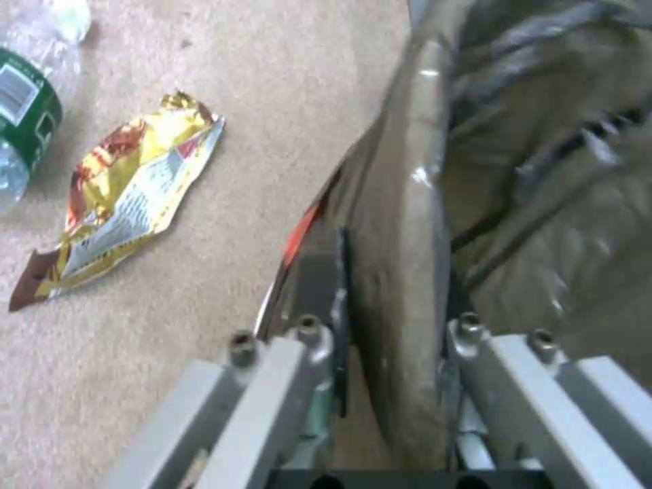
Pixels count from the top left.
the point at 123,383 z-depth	259mm.
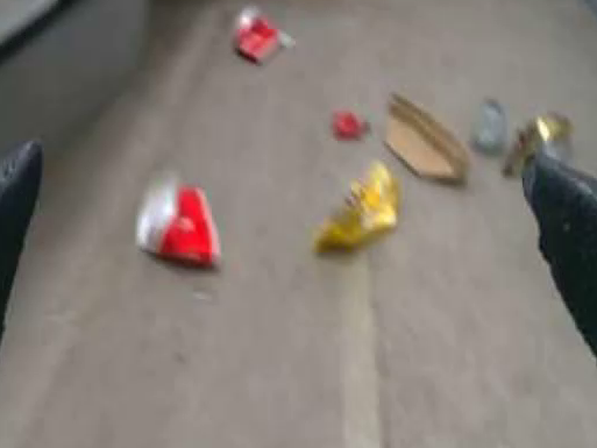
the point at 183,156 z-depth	1004mm.
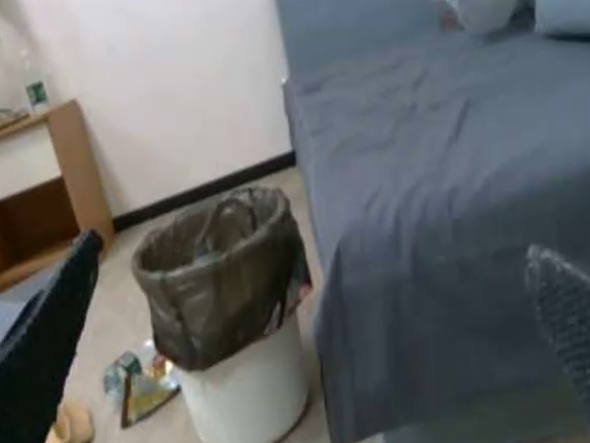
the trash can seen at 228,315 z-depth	692mm.
